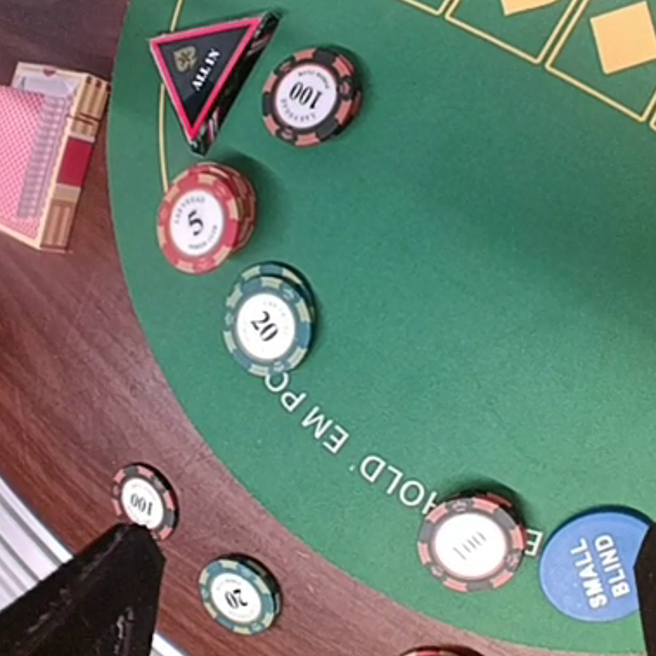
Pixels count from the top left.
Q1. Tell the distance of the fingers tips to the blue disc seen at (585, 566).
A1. 13.7 cm

